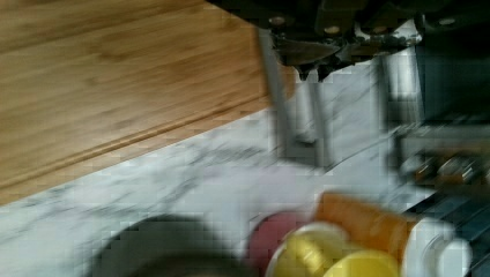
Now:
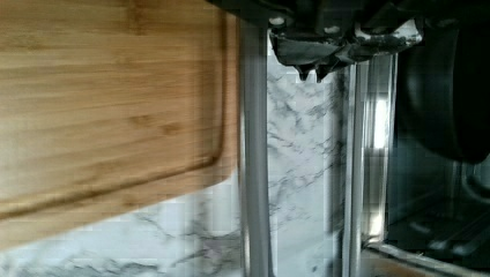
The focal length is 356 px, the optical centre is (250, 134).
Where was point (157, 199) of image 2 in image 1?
[254, 110]
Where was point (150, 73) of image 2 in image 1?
[238, 48]
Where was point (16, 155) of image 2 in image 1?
[191, 94]
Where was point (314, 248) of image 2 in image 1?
[370, 143]
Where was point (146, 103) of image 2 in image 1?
[239, 63]
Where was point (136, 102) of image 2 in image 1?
[234, 64]
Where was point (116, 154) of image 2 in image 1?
[230, 90]
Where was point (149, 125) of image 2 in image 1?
[243, 74]
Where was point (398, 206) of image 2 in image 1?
[435, 107]
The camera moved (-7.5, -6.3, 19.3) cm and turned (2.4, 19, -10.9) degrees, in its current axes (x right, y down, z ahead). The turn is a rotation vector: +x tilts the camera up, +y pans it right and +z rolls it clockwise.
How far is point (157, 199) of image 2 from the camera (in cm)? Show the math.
In image 1: (254, 110)
Lens distortion: small
Corrected for the turn = (254, 110) rotated by (-2.4, -19, 10.9) degrees = (136, 114)
Shift in y = 114 - 199 = -85 px
Pixels from centre = 114 - 134 = -20 px
Depth = (focal length * move down - pixels from centre * move ahead) / shift = (356 * (-6.3) - (-20) * 19.3) / (-85) = (-2242.8 - (-386)) / (-85) = -1856.8 / (-85) = 21.8 cm
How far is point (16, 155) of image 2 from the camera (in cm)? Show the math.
In image 1: (191, 94)
Lens distortion: small
Corrected for the turn = (191, 94) rotated by (-2.4, -19, 10.9) degrees = (68, 82)
Shift in y = 82 - 155 = -73 px
Pixels from centre = 82 - 134 = -52 px
Depth = (focal length * move down - pixels from centre * move ahead) / shift = (356 * (-6.3) - (-52) * 19.3) / (-73) = (-2242.8 - (-1003.6)) / (-73) = -1239.2 / (-73) = 17.0 cm
